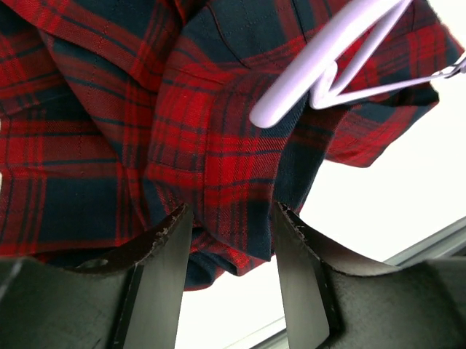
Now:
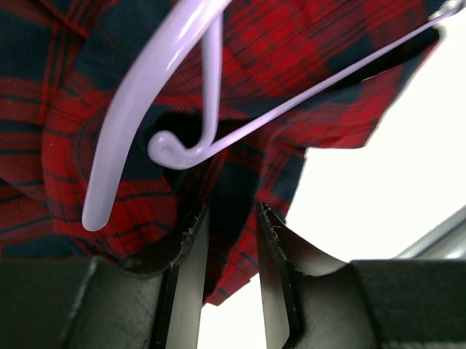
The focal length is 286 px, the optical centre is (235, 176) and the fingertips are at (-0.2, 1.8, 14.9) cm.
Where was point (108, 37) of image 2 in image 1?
[216, 18]
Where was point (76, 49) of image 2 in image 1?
[172, 22]
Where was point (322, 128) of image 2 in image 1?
[349, 140]
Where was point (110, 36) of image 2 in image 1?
[217, 18]
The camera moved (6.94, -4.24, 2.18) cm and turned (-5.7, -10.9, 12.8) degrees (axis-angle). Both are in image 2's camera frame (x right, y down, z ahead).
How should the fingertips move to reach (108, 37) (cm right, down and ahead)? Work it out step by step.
Match in image 1: (216, 18)
Lens distortion: small
Corrected for the turn = (216, 18) rotated by (5.7, 10.9, -12.8) degrees = (231, -17)
Disparity in x = 231 - 108 = 123 px
Pixels from centre = 231 - 235 = -4 px
Depth = (focal length * move right - pixels from centre * move ahead) / disparity = (286 * 6.94 - (-4) * 2.18) / 123 = (1984.84 - (-8.72)) / 123 = 1993.56 / 123 = 16.2 cm
Right of the camera ~ -7.3 cm
Down from the camera ~ -8.0 cm
Offset = (right, down, depth) - fingertips = (-7.3, -8.0, 16.2) - (-0.2, 1.8, 14.9) = (-7.1, -9.8, 1.3) cm
Between the fingers? no
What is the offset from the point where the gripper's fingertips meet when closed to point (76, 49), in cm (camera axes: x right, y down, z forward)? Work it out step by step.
Match in image 1: (172, 22)
Lens distortion: small
Corrected for the turn = (172, 22) rotated by (5.7, 10.9, -12.8) degrees = (189, 2)
Disparity in x = 189 - 76 = 113 px
Pixels from centre = 189 - 235 = -46 px
Depth = (focal length * move right - pixels from centre * move ahead) / disparity = (286 * 6.94 - (-46) * 2.18) / 113 = (1984.84 - (-100.28)) / 113 = 2085.12 / 113 = 18.5 cm
Right of the camera ~ -10.5 cm
Down from the camera ~ -8.4 cm
Offset = (right, down, depth) - fingertips = (-10.5, -8.4, 18.5) - (-0.2, 1.8, 14.9) = (-10.3, -10.2, 3.6) cm
Between the fingers? no
